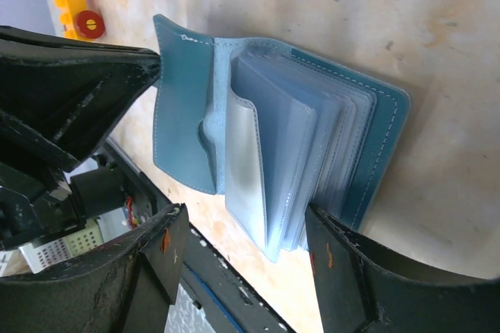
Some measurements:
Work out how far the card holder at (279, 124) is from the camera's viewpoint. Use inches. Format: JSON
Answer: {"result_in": 4.8}
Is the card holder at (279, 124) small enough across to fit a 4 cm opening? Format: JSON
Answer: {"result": false}
